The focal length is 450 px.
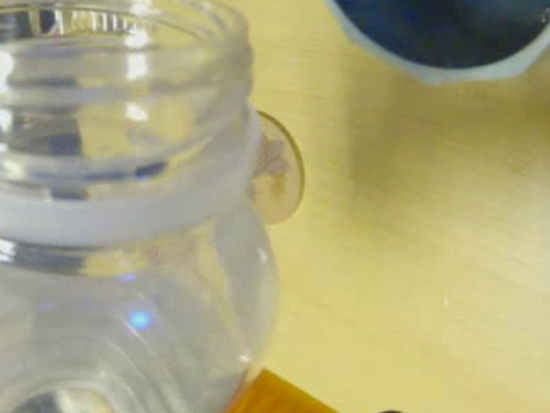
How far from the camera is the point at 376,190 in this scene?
27.2cm

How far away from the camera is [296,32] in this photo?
0.887ft

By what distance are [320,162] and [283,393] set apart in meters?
0.204

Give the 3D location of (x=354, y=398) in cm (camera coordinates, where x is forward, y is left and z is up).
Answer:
(33.2, -8.0, -17.2)

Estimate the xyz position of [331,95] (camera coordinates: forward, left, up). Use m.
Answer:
(0.272, -0.038, 0.075)

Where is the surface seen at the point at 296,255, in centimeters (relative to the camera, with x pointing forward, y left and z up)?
(33.9, -1.8, -4.2)

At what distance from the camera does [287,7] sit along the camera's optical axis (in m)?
0.266

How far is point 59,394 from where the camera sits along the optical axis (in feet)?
0.224

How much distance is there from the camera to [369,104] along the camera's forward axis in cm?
25.5

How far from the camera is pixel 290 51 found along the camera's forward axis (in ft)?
0.920

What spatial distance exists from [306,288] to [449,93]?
193 mm

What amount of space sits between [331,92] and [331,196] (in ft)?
0.247

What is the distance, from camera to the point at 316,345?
1.147 ft

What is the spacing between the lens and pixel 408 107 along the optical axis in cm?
23.7

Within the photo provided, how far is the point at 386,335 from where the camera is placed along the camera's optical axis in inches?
11.68

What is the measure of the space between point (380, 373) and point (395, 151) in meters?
0.179

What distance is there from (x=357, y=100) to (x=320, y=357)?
0.733ft
